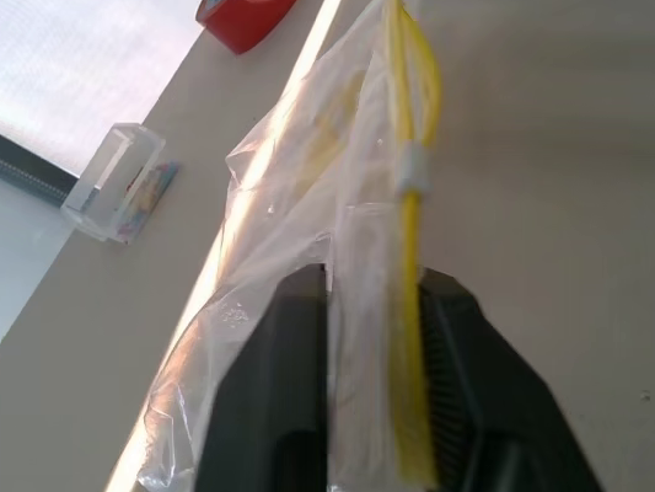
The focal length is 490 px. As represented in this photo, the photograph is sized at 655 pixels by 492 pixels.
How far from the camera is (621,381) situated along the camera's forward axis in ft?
0.364

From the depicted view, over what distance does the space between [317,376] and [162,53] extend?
2.748ft

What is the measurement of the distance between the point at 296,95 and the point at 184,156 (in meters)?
0.189

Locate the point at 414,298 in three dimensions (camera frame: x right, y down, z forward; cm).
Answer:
(1.4, 0.9, 8.1)

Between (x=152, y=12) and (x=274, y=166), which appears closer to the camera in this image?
(x=274, y=166)

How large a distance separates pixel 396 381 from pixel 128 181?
0.402 m

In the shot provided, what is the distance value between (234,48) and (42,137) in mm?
475

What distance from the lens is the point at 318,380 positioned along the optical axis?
6.5 cm

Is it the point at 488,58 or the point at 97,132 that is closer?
the point at 488,58

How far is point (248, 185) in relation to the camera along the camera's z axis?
287 millimetres

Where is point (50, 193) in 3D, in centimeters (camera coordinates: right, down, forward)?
(-43.6, -8.2, 75.1)

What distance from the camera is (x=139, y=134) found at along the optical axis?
433 millimetres

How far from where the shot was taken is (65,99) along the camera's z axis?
751mm

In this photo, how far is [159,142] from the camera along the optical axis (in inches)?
16.20

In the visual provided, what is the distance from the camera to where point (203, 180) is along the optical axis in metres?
0.372

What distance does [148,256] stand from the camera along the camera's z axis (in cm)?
37.6

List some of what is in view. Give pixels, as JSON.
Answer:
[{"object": "clear plastic bag", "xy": [316, 188]}]

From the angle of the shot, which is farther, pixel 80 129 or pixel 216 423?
pixel 80 129
